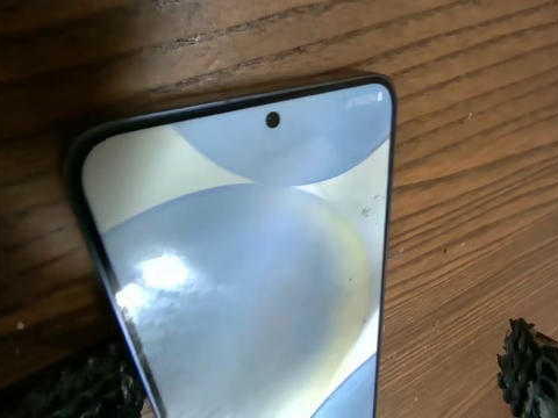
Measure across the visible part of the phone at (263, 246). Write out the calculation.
Actual size ~ 8.0 cm
Edges: (88, 246), (385, 246)
Apparent size = 385 - 88 = 297 px
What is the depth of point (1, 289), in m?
0.075
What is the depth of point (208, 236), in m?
0.086
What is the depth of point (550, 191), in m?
0.181
